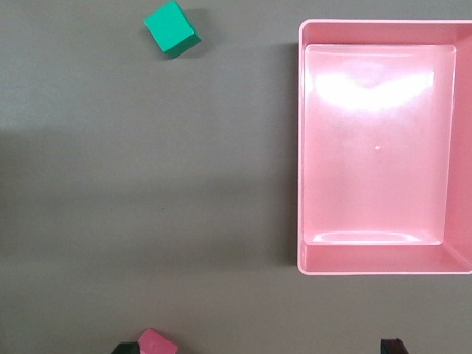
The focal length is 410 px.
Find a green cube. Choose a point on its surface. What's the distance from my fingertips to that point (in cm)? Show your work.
Where the fingertips would meet: pixel (261, 346), depth ≈ 16.4 cm
Green cube: pixel (173, 31), depth ≈ 52.5 cm
Forward = object depth − fingertip depth = 52.5 − 16.4 = 36.1 cm
Right of the fingertips ≈ -13.9 cm
Down from the fingertips ≈ -27.7 cm
Total distance = √(forward² + right² + down²) = √(36.1² + (-13.9)² + (-27.7)²) = 47.6 cm
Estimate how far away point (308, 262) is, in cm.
57.2
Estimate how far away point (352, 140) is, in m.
0.602
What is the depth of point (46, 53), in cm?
57.7
